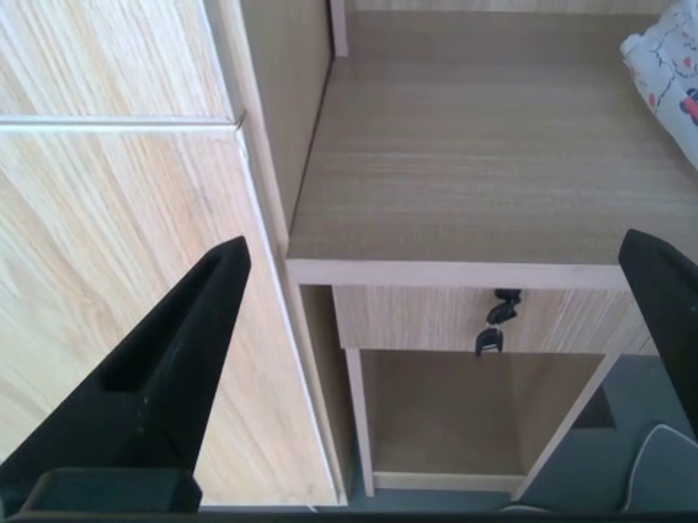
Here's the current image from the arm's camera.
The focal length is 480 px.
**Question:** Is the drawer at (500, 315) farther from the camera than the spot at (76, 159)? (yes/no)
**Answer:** Yes

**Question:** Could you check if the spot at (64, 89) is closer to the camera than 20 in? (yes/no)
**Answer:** Yes

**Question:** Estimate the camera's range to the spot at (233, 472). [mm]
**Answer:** It's 708 mm away.

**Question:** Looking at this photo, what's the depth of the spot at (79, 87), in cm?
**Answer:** Looks like 26.8 cm.

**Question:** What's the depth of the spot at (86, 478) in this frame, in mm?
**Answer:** About 67 mm from the camera.

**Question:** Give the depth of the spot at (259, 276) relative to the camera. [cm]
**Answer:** Somewhere near 37.6 cm.

